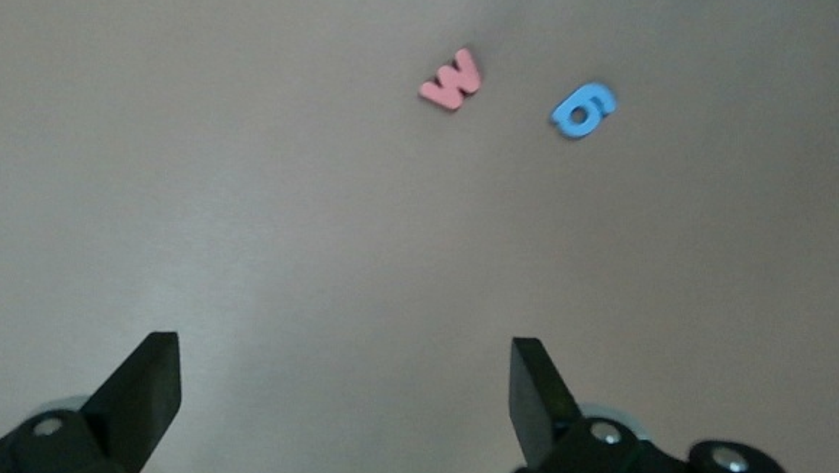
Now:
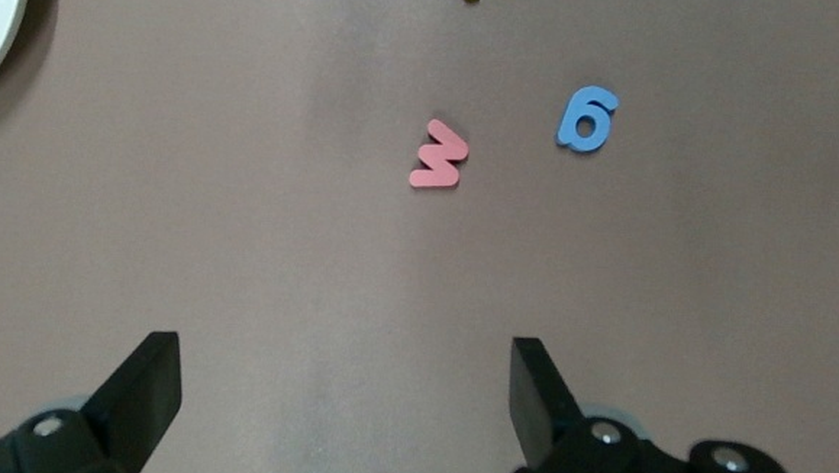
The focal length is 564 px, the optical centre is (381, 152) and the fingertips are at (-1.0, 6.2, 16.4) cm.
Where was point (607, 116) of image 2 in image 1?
[600, 116]
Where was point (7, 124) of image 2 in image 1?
out of view
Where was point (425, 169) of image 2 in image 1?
[437, 86]
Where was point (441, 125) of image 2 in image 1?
[467, 57]
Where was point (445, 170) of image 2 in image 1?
[452, 94]
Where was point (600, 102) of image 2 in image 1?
[601, 101]
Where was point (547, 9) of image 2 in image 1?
[601, 5]
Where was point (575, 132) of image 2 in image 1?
[568, 116]
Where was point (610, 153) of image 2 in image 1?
[588, 145]
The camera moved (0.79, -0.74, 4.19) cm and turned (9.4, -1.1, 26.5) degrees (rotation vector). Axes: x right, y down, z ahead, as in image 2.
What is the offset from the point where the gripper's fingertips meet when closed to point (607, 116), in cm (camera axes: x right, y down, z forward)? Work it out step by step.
Match in image 1: (600, 116)
Lens distortion: small
Corrected for the turn = (600, 116) rotated by (-9.4, 1.1, -26.5) degrees = (592, 109)
Shift in x = 592 - 607 = -15 px
Pixels from centre = 592 - 381 = 211 px
Depth = (focal length * move right - pixels from centre * move ahead) / shift = (564 * 0.79 - 211 * 4.19) / (-15) = (445.56 - 884.09) / (-15) = -438.53 / (-15) = 29.2 cm
Right of the camera = (x - centre x) * depth / focal length = (607 - 381) * 29.2 / 564 = 11.7 cm
Down from the camera = (y - centre y) * depth / focal length = (116 - 152) * 29.2 / 564 = -1.9 cm
Offset = (right, down, depth) - fingertips = (11.7, -1.9, 29.2) - (-1.0, 6.2, 16.4) = (12.7, -8.1, 12.8) cm
Would closing now pinch that exact spot? no
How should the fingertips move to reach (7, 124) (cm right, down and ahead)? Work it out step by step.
Match in image 1: out of view, so can't triangulate
Depth ≈ 31.3 cm
Right of the camera ≈ -21.0 cm
Down from the camera ≈ -1.6 cm
Offset = (right, down, depth) - fingertips = (-21.0, -1.6, 31.3) - (-1.0, 6.2, 16.4) = (-20.0, -7.8, 14.9) cm
Would closing now pinch that exact spot? no
